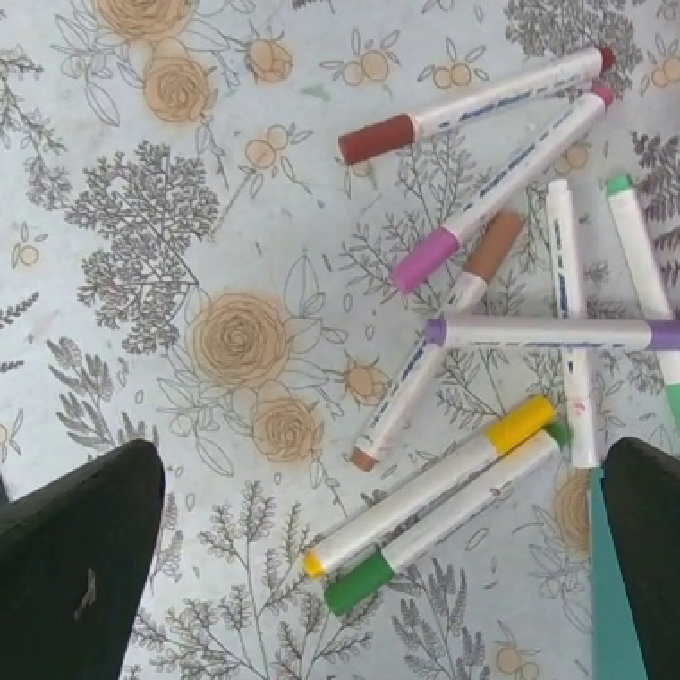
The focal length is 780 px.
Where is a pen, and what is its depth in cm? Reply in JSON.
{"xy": [577, 67], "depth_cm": 32.3}
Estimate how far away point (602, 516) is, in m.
0.34
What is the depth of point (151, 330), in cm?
31.6
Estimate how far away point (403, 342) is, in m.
0.33
